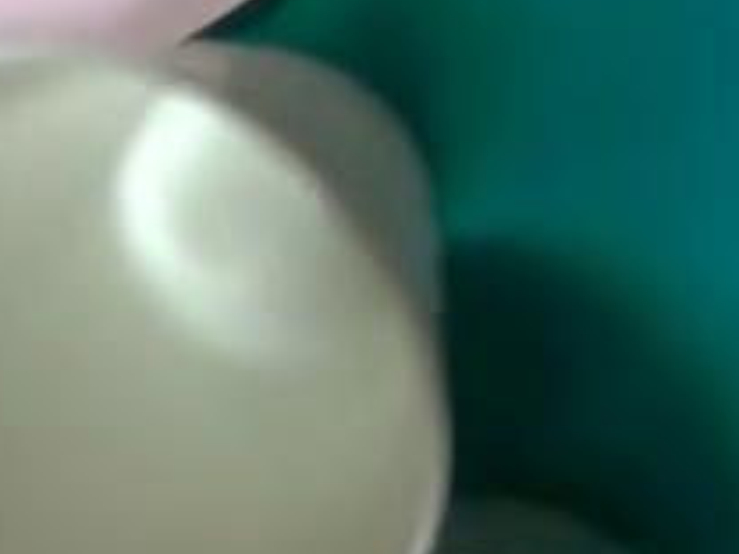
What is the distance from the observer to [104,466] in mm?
163

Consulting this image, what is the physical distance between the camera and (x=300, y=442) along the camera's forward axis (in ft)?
0.573

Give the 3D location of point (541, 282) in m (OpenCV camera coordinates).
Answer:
(0.028, 0.001, 0.195)

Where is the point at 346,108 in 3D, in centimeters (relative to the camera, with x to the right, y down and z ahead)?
(-0.4, -2.5, 17.1)

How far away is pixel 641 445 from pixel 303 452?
6.2 centimetres

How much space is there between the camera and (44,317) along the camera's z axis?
17.0 centimetres

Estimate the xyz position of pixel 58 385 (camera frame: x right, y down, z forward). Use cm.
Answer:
(-4.6, 1.6, 16.6)

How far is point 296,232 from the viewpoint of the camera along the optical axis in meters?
0.194

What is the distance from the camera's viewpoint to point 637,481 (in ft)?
0.662

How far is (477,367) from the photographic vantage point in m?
0.201

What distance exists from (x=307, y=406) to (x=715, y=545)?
7.5 centimetres

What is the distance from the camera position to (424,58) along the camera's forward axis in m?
0.187

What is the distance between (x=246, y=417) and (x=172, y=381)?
0.013 m

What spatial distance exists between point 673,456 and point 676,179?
0.155 ft

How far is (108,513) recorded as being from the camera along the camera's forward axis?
0.155 m

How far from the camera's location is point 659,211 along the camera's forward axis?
0.616 feet
